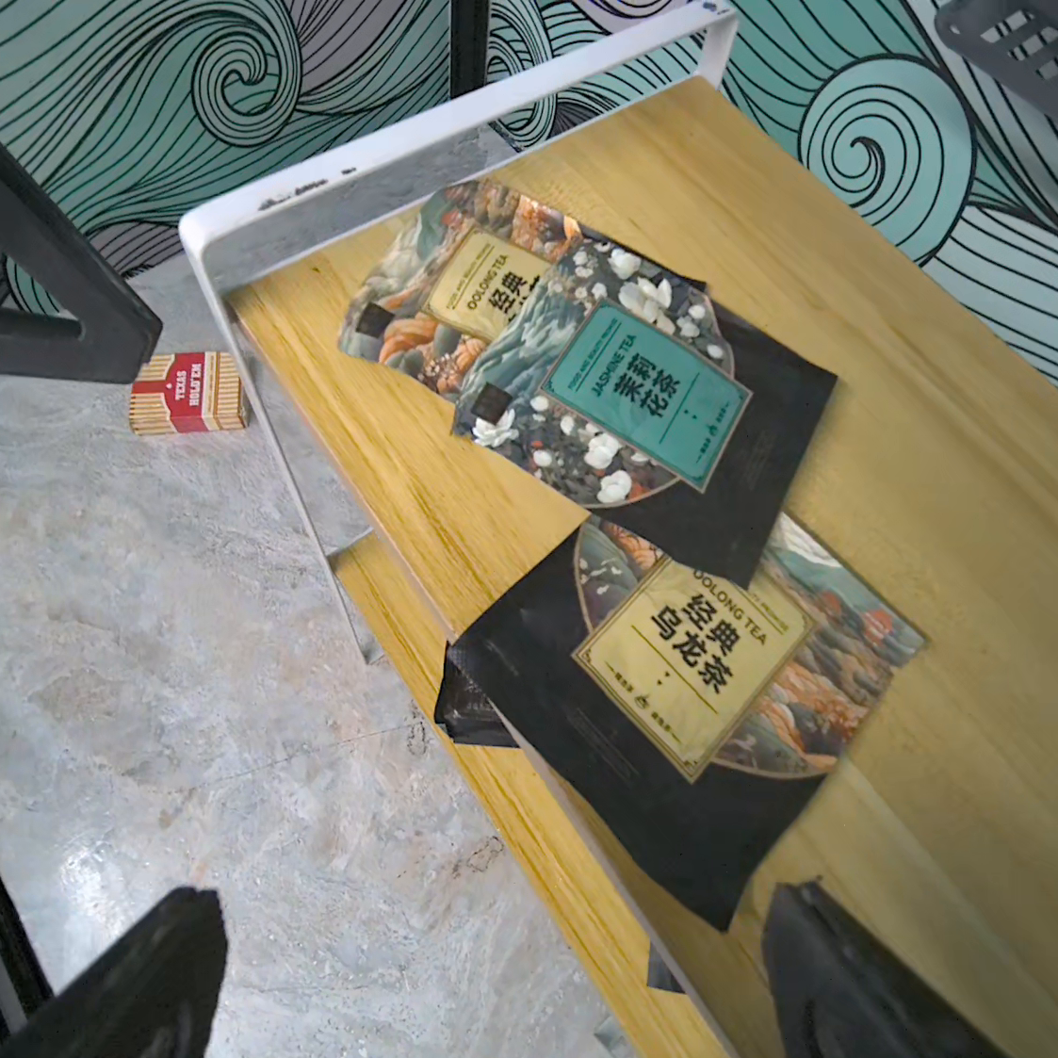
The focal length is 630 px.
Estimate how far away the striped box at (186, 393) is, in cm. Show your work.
Real size: about 6.7 cm
Opposite edges: (185, 353), (188, 431)
Apparent size = sqrt((188 - 185)^2 + (431 - 353)^2) = 78 px
Depth = focal length * real size / apparent size = 630 * 6.7 / 78 = 54.1 cm
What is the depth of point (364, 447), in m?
0.169
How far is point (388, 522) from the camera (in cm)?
16.1
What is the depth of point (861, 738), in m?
0.150
